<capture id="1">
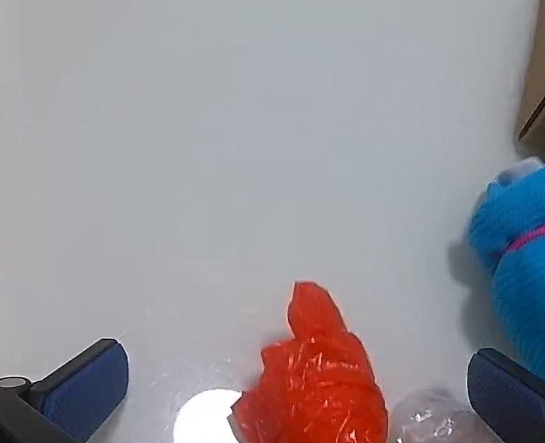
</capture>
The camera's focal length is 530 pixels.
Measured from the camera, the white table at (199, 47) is 25.6 cm away.
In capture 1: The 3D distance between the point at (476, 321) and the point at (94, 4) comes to 24.8 cm.
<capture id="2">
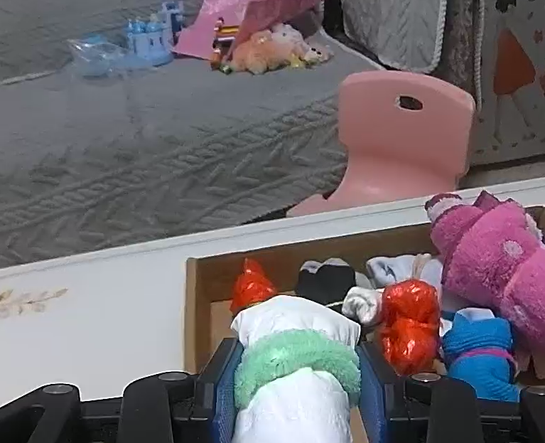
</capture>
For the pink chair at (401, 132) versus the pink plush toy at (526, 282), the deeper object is the pink chair.
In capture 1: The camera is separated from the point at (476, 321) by 20.4 cm.
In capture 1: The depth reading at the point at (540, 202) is 17.4 cm.
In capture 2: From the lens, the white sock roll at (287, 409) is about 11.6 cm away.
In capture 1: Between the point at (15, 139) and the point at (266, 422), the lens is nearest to the point at (266, 422).
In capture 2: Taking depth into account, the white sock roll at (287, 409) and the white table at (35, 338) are 38.2 cm apart.
